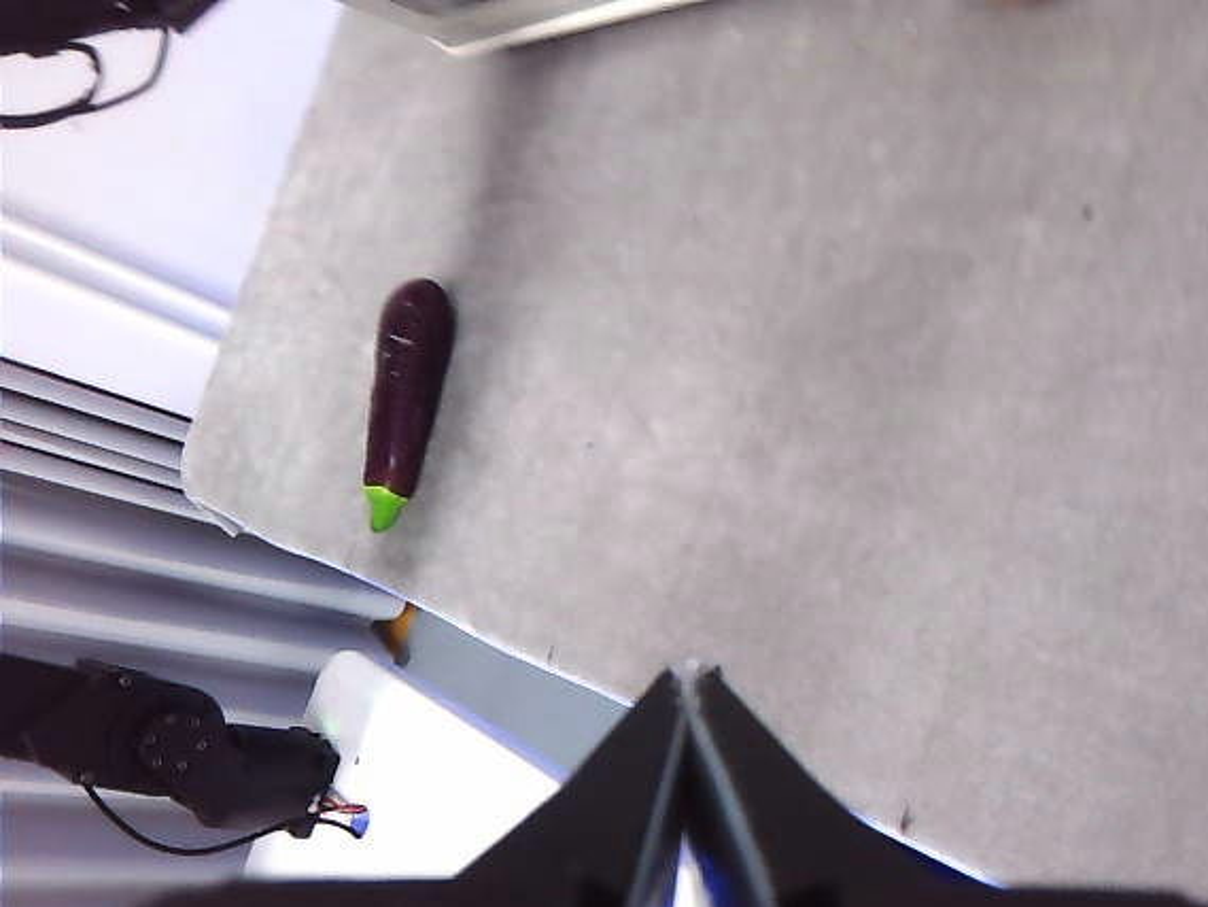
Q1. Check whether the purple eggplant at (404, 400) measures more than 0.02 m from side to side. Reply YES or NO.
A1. YES

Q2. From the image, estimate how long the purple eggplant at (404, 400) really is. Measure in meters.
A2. 0.171 m

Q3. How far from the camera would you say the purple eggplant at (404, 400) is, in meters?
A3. 0.624 m

